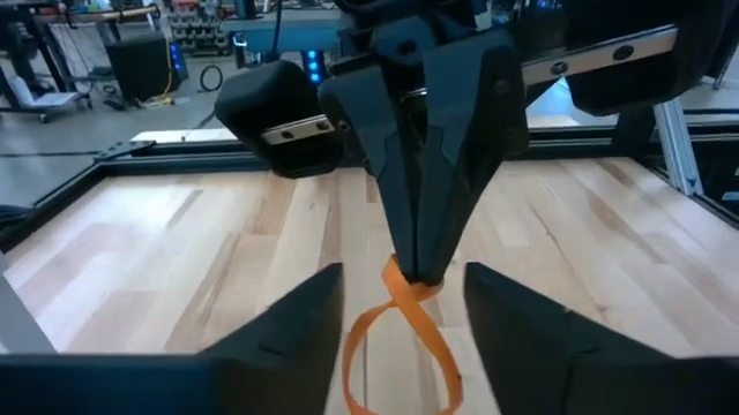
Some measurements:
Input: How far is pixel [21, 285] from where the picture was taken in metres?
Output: 0.33
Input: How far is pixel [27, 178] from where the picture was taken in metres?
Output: 2.56
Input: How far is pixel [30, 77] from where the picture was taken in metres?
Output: 3.61
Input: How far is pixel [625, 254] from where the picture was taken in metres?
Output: 0.34
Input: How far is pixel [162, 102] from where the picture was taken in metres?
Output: 3.92
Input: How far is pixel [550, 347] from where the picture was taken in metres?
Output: 0.06
